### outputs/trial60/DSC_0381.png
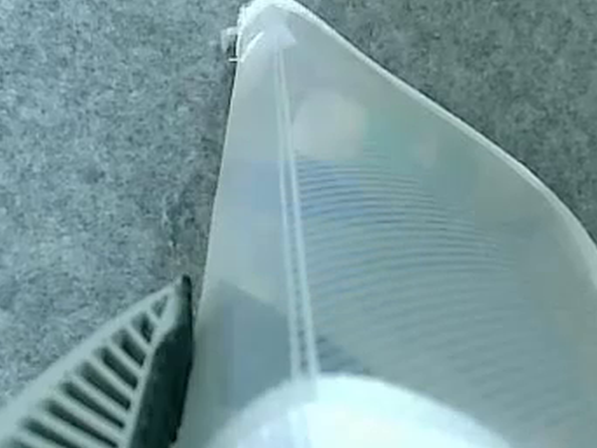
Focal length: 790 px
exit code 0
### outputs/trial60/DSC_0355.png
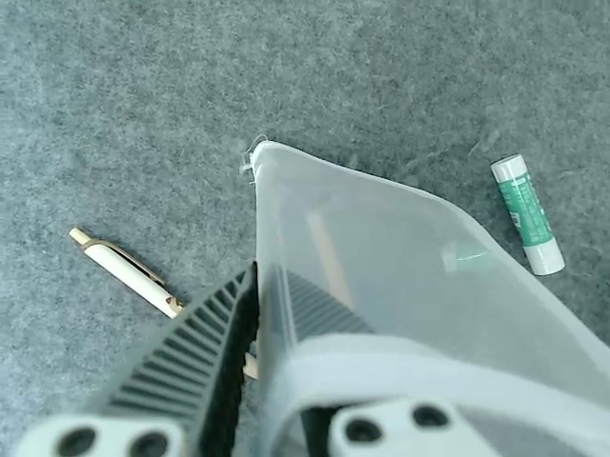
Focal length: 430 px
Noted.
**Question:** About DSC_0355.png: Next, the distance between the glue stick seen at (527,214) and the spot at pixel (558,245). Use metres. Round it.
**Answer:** 0.03

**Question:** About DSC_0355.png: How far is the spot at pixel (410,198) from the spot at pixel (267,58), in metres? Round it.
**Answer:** 0.12

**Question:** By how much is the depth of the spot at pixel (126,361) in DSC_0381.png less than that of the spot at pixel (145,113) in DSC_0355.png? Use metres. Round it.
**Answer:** 0.13

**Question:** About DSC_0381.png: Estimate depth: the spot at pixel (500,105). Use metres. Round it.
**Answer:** 0.27

